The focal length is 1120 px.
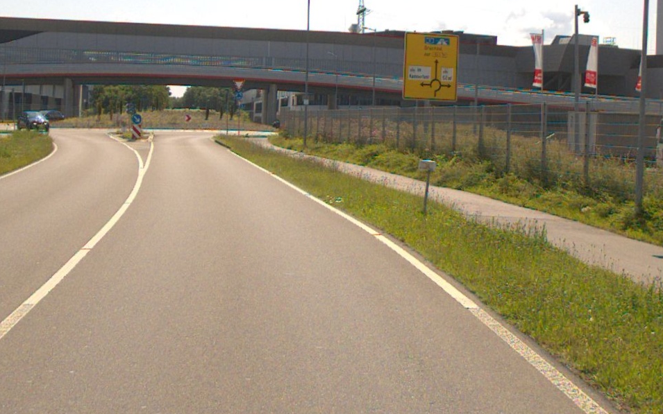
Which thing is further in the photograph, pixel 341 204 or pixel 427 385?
pixel 341 204

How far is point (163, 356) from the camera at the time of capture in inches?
288

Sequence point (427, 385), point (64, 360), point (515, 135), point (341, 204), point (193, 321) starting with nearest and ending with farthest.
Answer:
1. point (427, 385)
2. point (64, 360)
3. point (193, 321)
4. point (341, 204)
5. point (515, 135)

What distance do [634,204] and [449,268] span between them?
26.0ft

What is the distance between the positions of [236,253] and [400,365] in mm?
5789

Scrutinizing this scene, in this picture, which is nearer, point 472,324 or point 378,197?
point 472,324

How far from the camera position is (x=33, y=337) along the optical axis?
778 centimetres

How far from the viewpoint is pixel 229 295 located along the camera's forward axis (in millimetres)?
9810

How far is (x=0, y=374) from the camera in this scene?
22.2ft

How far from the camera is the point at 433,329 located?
27.4 ft

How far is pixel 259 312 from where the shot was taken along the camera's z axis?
353 inches

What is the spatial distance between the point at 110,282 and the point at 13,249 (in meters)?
3.10

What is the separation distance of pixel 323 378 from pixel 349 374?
0.52 ft

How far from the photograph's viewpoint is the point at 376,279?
427 inches

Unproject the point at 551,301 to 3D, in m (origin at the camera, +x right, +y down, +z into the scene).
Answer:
(1.76, 0.72, 9.13)

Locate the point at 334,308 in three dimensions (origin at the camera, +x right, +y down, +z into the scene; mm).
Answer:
(21, 781, 9152)

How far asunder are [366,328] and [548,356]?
4.90ft

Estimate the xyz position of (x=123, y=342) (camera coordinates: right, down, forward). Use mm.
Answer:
(-1427, 888, 7745)

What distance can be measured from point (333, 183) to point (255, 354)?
1694 centimetres

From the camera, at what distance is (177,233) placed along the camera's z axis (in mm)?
14919

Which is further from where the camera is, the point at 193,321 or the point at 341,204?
the point at 341,204

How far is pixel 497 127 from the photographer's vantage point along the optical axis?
28462 mm

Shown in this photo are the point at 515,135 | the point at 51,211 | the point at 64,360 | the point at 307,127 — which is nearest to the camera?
the point at 64,360
